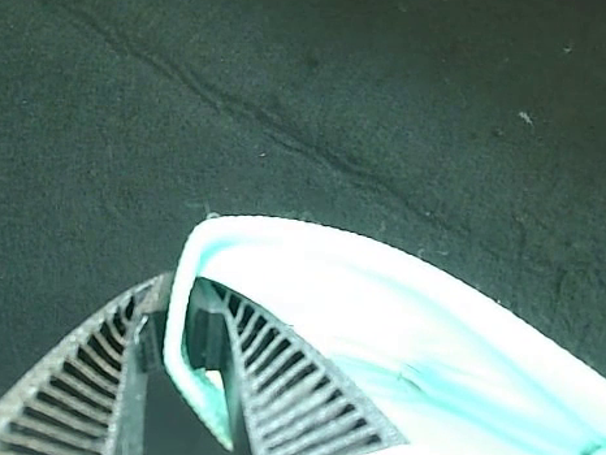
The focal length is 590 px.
camera proximity pixel column 458, row 190 vs the mint-green pouch at column 407, row 334 = The mint-green pouch at column 407, row 334.
camera proximity pixel column 55, row 5 vs pixel column 25, row 285 = Pixel column 25, row 285.
true distance pixel column 39, row 316 to the mint-green pouch at column 407, row 334 = 11.8 cm.
pixel column 39, row 316 camera depth = 18.1 cm.
